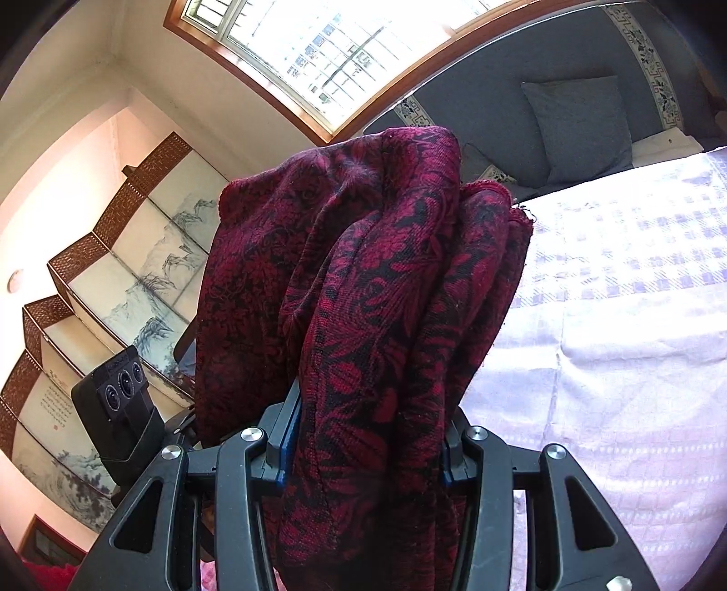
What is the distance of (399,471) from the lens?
0.07 meters

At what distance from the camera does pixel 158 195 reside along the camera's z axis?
1.50m

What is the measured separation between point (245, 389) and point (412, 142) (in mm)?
138

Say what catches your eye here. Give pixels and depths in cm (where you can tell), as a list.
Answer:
- folding painted screen [114,281]
- garment [377,281]: 8.0 cm

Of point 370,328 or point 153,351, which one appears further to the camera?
point 153,351

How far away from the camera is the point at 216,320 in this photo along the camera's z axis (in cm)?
12.7

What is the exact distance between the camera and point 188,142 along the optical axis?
1.59 metres

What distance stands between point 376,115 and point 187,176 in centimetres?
141.5

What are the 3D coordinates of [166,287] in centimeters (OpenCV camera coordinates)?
(-139.2, -15.5, 162.4)

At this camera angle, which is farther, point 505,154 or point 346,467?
point 505,154

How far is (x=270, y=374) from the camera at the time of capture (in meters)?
0.13

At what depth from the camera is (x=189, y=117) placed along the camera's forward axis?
1.44 metres

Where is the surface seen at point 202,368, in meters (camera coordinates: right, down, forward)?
(-0.087, 0.032, 0.131)

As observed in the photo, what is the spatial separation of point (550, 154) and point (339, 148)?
955 mm

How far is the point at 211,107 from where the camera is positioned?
135.3 centimetres

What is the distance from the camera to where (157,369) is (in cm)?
143.5

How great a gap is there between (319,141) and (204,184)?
928mm
